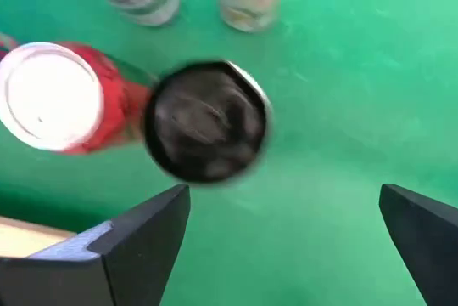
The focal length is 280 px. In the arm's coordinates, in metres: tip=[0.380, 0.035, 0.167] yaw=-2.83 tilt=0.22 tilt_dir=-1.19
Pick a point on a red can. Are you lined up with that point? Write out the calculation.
Red can: pixel (47, 98)
Where the gripper would land: (279, 146)
Offset right in the picture ≈ -0.127 m
Offset up in the picture ≈ 0.042 m
Picture right, in the arm's axes = (cos(yaw), sin(yaw)) = (cos(-2.83), sin(-2.83)) = (-0.952, -0.307)
Picture up, in the arm's axes = (-sin(yaw), cos(yaw)) = (0.307, -0.952)
Move = offset right · picture right + offset up · picture up = -0.127 · (-0.952, -0.307) + 0.042 · (0.307, -0.952) = (0.134, -0.001) m
Goal = tip + move = (0.380, 0.035) + (0.134, -0.001) = (0.514, 0.034) m
Distance to move = √(0.134² + (-0.001)²) = 0.134 m
Lined up (within 0.02 m)? 0.134 ≥ 0.02, so no
